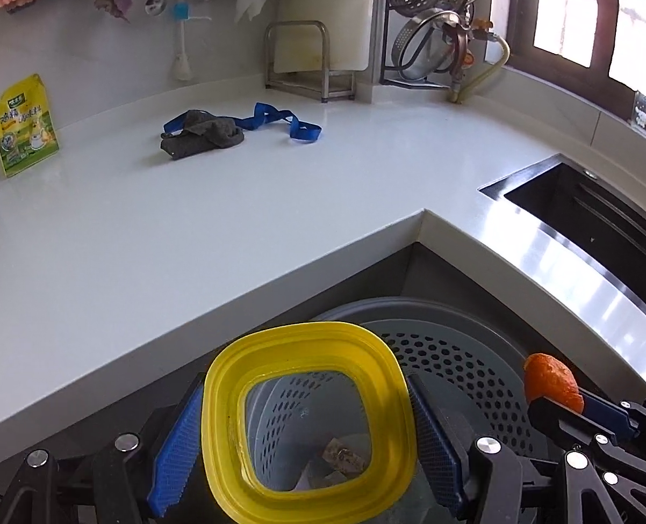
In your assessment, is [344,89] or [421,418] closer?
[421,418]

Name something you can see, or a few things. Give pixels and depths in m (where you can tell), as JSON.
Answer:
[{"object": "counter", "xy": [158, 235], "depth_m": 0.239}, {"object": "yellow plastic ring", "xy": [308, 364]}]

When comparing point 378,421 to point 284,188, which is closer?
point 378,421

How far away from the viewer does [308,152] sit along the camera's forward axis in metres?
0.37

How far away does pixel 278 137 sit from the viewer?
0.41 m

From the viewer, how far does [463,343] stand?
288mm

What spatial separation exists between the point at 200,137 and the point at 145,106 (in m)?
0.34

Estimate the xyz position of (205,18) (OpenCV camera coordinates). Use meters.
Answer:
(-0.236, -0.522, 0.521)

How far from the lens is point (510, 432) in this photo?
0.821ft

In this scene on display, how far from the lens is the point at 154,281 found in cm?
20.1

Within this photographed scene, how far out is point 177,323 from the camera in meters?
0.18

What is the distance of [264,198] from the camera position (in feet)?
0.93

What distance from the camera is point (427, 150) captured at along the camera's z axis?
41.1cm

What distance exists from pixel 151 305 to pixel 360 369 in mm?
139

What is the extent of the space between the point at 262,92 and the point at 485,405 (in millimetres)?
727

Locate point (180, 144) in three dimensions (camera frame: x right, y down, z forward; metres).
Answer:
(-0.165, -0.142, 0.346)

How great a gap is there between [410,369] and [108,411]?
0.29 metres

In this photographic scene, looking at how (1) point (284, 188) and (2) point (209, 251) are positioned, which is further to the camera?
(1) point (284, 188)
